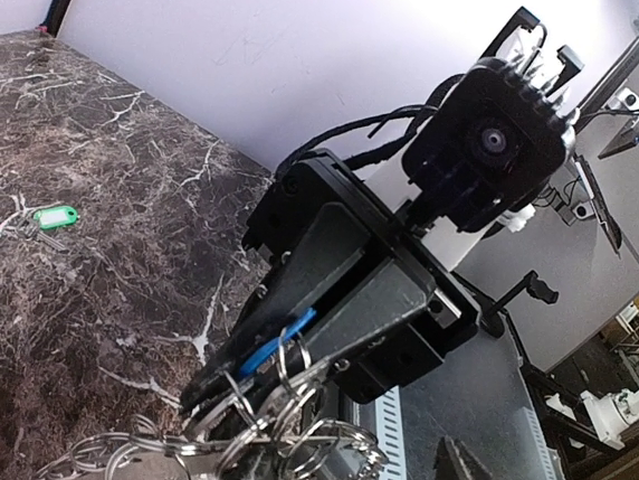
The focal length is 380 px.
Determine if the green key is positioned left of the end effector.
Yes.
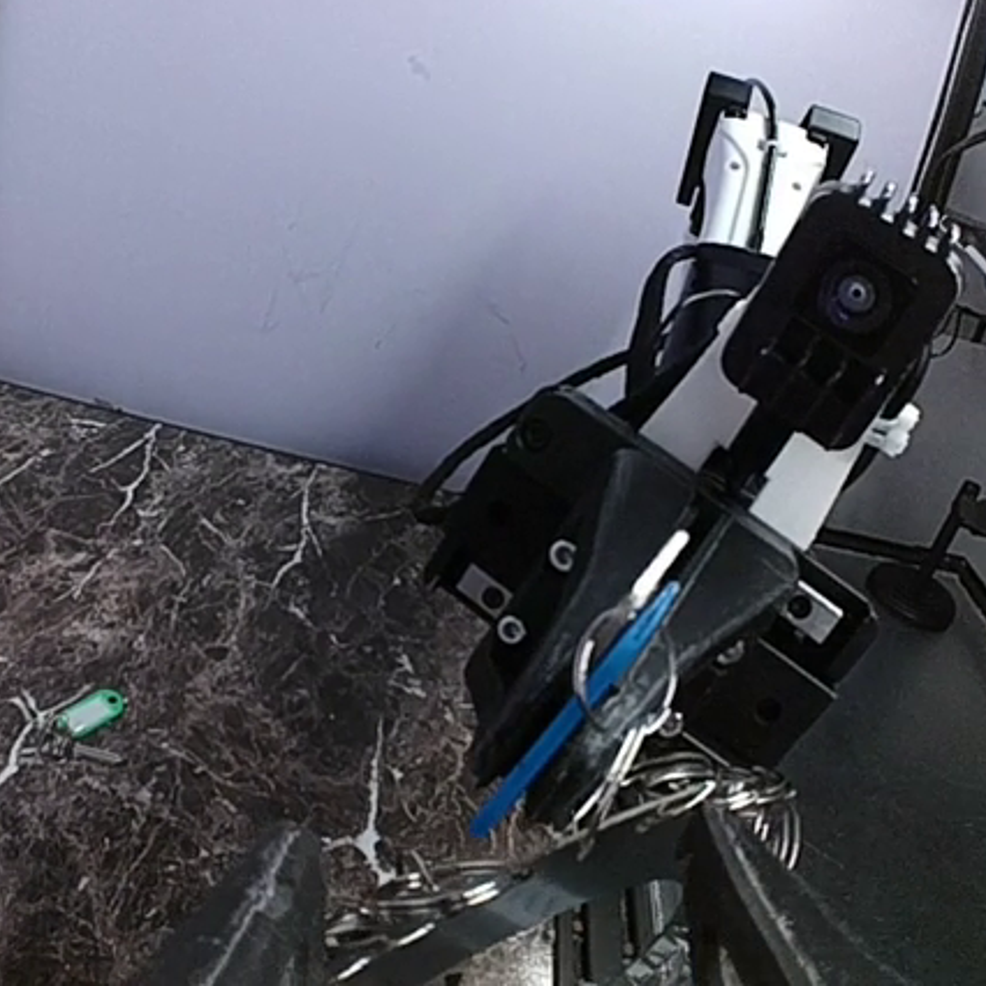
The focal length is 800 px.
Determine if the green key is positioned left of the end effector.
Yes.
